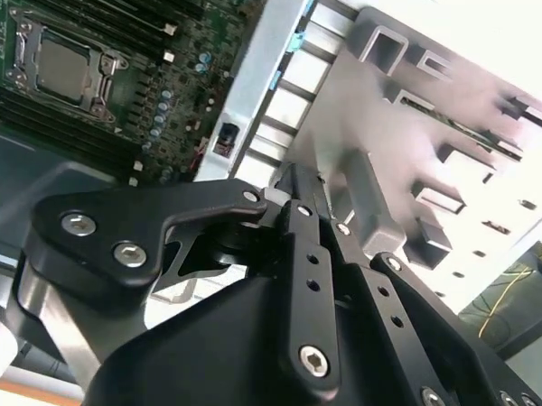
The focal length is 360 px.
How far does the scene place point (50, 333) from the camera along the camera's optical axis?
76mm

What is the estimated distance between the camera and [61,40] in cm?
30.9

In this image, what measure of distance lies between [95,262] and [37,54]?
1.090ft

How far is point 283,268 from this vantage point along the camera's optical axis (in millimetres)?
93

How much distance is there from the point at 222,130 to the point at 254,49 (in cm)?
4.5

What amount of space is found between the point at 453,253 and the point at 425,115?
19.6 cm

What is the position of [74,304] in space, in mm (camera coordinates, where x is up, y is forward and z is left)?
(-20, 71, 39)

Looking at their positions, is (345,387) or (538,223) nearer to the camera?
(345,387)

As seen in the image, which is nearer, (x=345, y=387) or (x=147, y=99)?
(x=345, y=387)

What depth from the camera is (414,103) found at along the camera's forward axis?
1.054 ft

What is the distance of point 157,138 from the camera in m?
0.36

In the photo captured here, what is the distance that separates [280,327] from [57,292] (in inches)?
1.78

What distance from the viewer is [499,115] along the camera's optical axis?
339 millimetres

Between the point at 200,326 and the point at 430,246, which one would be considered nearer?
the point at 200,326

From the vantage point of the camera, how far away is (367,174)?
0.33 meters

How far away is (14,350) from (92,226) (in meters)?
0.44

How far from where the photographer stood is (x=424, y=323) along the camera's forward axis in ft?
0.34

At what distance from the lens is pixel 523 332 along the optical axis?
1.67 m

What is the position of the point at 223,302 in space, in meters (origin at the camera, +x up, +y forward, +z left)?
(-0.022, 0.079, 0.010)

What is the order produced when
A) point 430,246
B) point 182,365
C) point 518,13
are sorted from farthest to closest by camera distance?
1. point 430,246
2. point 518,13
3. point 182,365

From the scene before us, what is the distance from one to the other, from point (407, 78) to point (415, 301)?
0.27 m

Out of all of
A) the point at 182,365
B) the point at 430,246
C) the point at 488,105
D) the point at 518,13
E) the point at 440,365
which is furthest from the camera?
the point at 430,246

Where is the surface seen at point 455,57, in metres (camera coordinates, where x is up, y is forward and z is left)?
(0.130, 0.315, -0.165)
